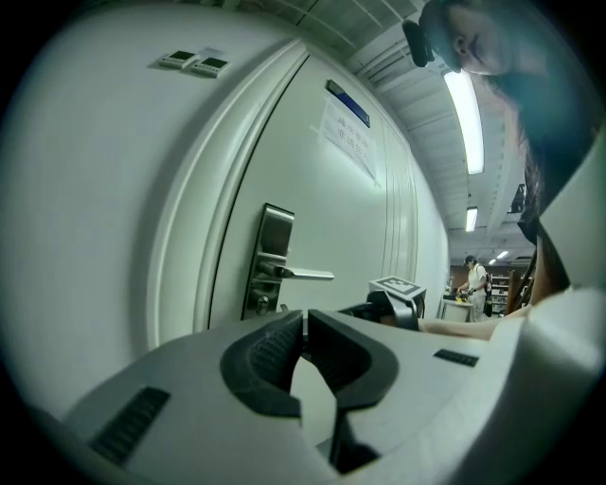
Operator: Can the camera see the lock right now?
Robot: Yes.
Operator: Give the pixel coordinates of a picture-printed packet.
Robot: This photo doesn't show any picture-printed packet.
